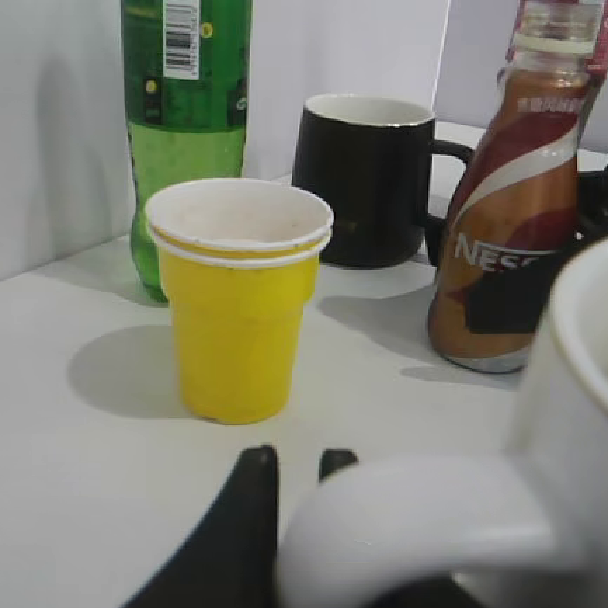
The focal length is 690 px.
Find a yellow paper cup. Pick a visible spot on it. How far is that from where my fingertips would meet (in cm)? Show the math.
Where the fingertips would meet: at (297, 517), depth ≈ 12.0 cm
Yellow paper cup: at (232, 218), depth ≈ 29.3 cm
Ahead = object depth - fingertip depth = 29.3 - 12.0 = 17.3 cm
Right of the fingertips ≈ -2.4 cm
Down from the fingertips ≈ -7.6 cm
Total distance = √(ahead² + right² + down²) = √(17.3² + (-2.4)² + (-7.6)²) = 19.0 cm
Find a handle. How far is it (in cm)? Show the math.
Position in the image: (388, 525)
Edges: (277, 588), (529, 491)
Size in pixels = √((529 - 277)² + (588 - 491)²) = 270 px
True size ≈ 2.9 cm
Distance from the camera = focal length × true size / size in pixels = 690 × 2.9 / 270 = 7.4 cm
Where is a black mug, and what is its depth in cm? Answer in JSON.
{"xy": [367, 148], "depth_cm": 38.9}
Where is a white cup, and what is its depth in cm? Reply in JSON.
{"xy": [587, 534], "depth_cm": 7.2}
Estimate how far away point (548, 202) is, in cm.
28.6
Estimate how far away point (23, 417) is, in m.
0.274
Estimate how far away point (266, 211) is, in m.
0.291
